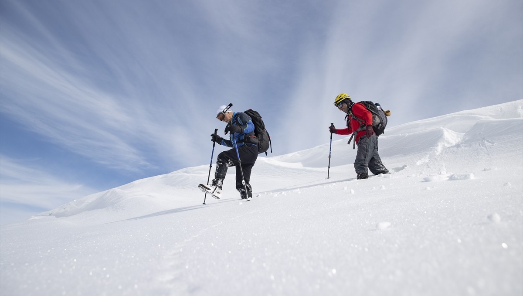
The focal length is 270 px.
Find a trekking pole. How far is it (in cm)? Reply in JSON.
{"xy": [210, 165], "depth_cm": 523.8}
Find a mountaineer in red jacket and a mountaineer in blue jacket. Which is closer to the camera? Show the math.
Mountaineer in red jacket: pixel (360, 136), depth: about 472.1 cm
Mountaineer in blue jacket: pixel (229, 156), depth: about 412.5 cm
Compare the depths: 412.5 < 472.1
Answer: mountaineer in blue jacket
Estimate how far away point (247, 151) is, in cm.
420.6
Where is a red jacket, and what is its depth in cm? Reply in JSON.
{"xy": [355, 123], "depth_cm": 484.1}
